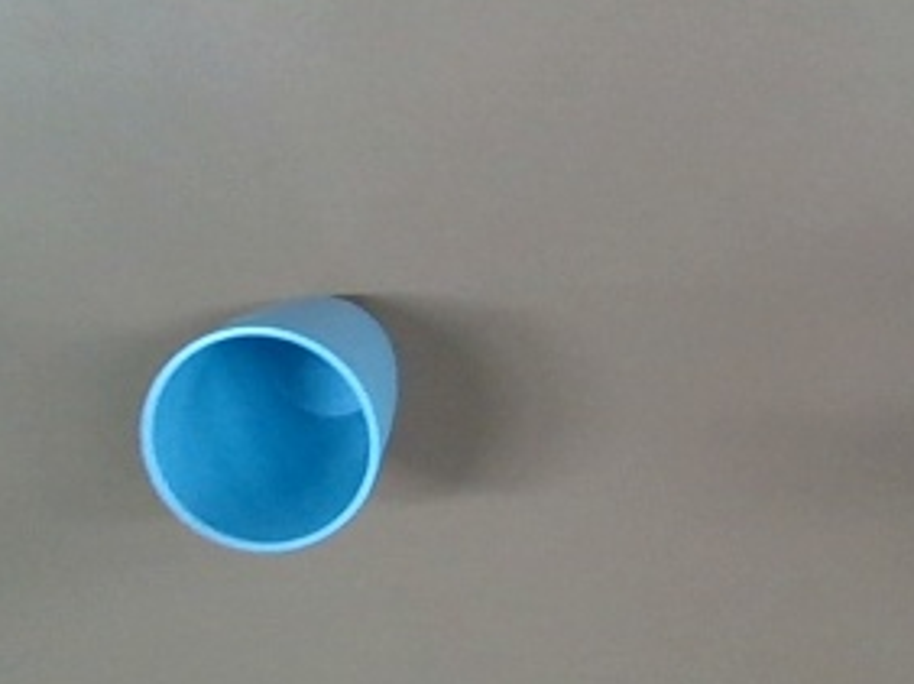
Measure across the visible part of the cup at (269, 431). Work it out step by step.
Physical span ≈ 8.2 cm
Opposite edges: (269, 309), (269, 549)
Apparent span = 549 − 309 = 240 px
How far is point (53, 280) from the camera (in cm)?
51.1
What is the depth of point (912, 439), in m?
0.529
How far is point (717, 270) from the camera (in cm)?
51.3
